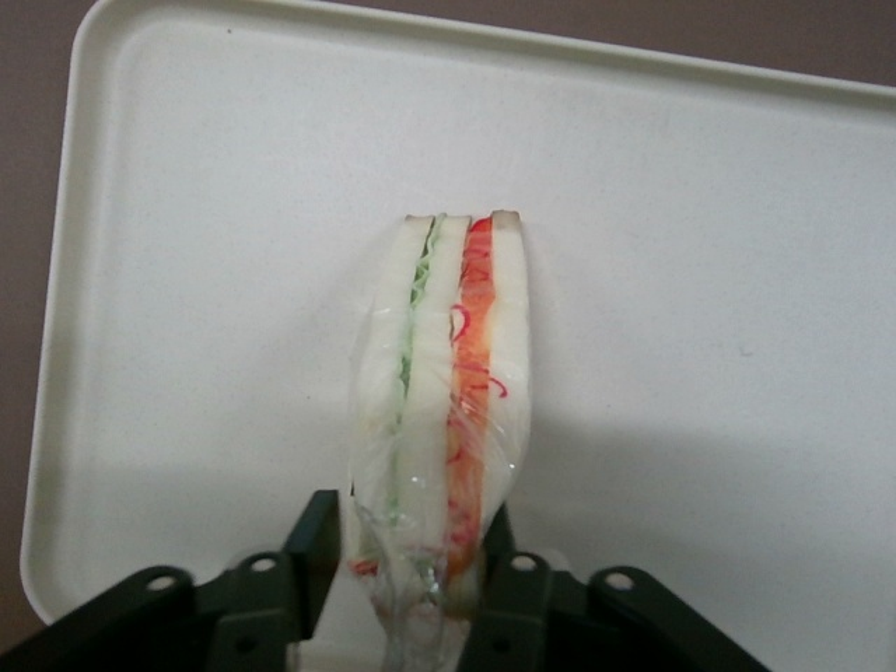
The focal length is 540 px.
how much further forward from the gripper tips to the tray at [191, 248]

74 millimetres forward.

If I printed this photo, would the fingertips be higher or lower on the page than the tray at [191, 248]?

The fingertips are lower in the photo.

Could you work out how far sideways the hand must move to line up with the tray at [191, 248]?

My estimate is 95 millimetres left.

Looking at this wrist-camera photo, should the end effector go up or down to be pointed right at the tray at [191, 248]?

Up, in the image.

